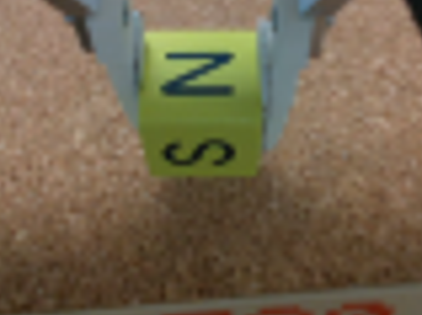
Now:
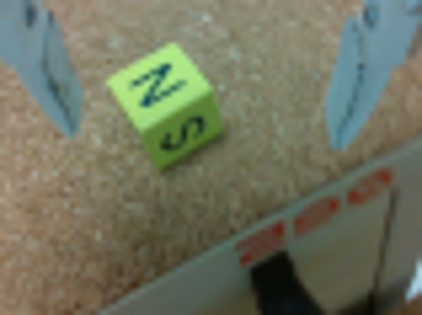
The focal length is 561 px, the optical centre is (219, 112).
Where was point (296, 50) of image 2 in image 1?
[335, 121]
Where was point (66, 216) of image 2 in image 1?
[4, 200]
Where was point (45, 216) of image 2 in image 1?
out of view
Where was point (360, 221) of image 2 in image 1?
out of view
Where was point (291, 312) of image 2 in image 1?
out of view
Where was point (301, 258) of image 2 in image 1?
out of view
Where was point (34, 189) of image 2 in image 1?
out of view
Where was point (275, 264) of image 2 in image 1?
out of view
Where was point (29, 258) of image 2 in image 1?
out of view
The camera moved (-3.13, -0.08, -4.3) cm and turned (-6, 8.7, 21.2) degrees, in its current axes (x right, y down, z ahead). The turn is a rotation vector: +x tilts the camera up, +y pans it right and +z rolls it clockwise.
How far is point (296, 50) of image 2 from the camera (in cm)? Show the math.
In image 1: (335, 121)
Lens distortion: small
Corrected for the turn = (335, 121) rotated by (6, -8.7, -21.2) degrees = (235, 37)
Disparity in x = 235 - 296 = -61 px
Pixels from centre = 235 - 219 = 16 px
Depth = (focal length * move right - pixels from centre * move ahead) / disparity = (561 * (-3.13) - 16 * (-4.3)) / (-61) = (-1755.93 - (-68.8)) / (-61) = -1687.13 / (-61) = 27.7 cm
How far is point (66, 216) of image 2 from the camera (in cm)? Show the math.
In image 1: (4, 200)
Lens distortion: small
Corrected for the turn = (4, 200) rotated by (6, -8.7, -21.2) degrees = (-54, 237)
Disparity in x = -54 - 66 = -120 px
Pixels from centre = -54 - 219 = -273 px
Depth = (focal length * move right - pixels from centre * move ahead) / disparity = (561 * (-3.13) - (-273) * (-4.3)) / (-120) = (-1755.93 - 1173.9) / (-120) = -2929.83 / (-120) = 24.4 cm
